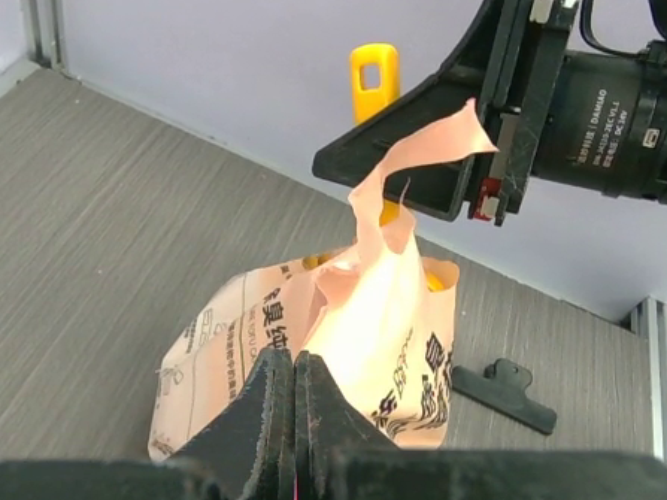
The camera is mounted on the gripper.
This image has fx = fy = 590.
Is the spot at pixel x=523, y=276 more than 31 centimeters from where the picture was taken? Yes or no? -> Yes
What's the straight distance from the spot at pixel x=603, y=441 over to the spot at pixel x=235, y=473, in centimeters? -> Approximately 53.6 centimeters.
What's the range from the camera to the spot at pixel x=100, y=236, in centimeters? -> About 50.5 centimeters.
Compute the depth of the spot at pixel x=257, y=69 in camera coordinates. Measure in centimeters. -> I'd estimate 60.3 centimeters.
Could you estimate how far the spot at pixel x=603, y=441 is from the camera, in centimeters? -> Roughly 52.2 centimeters.
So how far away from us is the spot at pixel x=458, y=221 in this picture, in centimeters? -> It's about 63.3 centimeters away.
